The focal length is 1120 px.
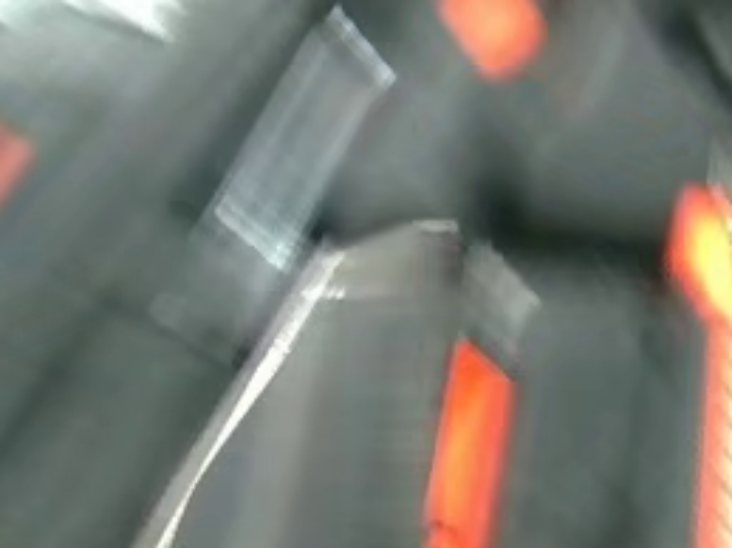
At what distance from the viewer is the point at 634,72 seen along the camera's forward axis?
0.217 meters

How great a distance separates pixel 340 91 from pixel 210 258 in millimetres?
51

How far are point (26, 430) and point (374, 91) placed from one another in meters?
0.095

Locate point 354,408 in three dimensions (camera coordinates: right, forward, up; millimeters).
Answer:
(0, 68, -8)

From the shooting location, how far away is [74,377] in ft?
0.596

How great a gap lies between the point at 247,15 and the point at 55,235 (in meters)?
0.079

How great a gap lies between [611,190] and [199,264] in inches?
2.89

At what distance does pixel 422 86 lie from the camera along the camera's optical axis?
0.225m

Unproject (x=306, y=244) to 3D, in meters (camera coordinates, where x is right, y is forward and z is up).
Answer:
(-0.010, 0.199, 0.005)

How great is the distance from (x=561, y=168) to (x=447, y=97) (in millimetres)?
30

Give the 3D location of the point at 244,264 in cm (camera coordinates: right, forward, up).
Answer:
(-2.0, 19.7, 0.2)

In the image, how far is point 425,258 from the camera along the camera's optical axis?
0.085m

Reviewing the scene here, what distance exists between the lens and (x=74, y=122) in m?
0.235

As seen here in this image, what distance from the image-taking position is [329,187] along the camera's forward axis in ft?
0.686

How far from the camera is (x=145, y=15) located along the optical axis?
267mm

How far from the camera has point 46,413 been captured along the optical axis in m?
0.177

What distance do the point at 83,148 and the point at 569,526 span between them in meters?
0.127

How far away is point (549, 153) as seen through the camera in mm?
205
